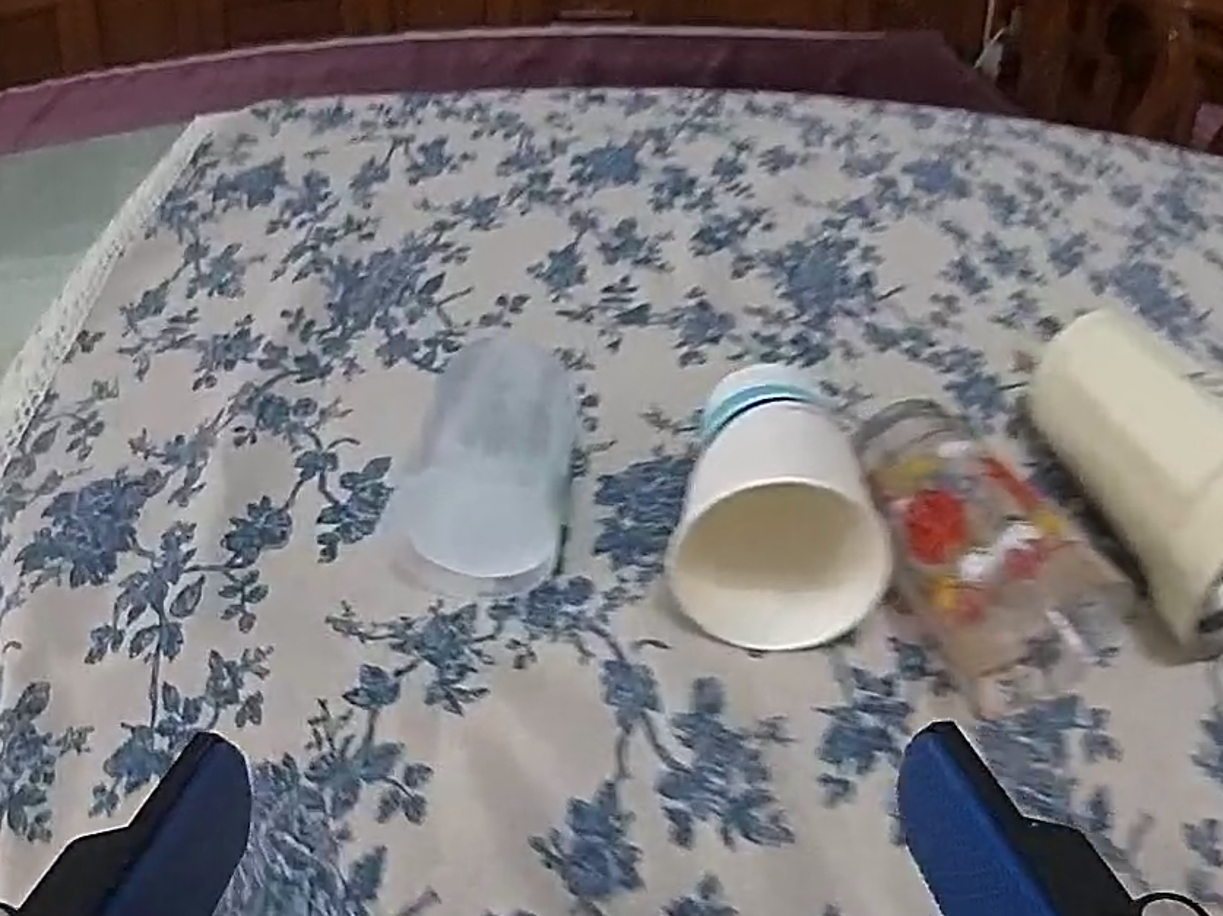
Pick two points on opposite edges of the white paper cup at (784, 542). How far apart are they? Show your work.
Real size ~ 9.0 cm
Endpoints: (756, 651), (824, 396)
Apparent size = sqrt((824 - 756)**2 + (651 - 396)**2) = 264 px
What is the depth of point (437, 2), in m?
1.154
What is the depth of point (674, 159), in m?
0.567
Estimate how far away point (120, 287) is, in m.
0.462
